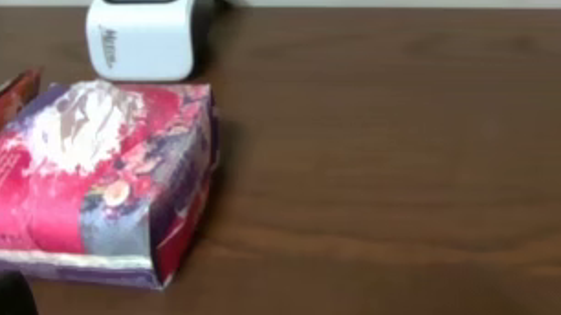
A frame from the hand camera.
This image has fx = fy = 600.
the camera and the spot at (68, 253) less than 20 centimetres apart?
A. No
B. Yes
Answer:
A.
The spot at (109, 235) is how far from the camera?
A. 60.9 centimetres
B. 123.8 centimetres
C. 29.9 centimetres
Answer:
C.
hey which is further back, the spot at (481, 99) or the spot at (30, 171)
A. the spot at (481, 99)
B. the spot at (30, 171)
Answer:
A.
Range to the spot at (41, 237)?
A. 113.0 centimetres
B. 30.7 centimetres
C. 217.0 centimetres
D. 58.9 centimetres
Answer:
B.
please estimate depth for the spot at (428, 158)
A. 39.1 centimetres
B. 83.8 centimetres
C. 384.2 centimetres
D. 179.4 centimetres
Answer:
A.
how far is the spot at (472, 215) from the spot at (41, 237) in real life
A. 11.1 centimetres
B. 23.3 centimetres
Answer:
B.
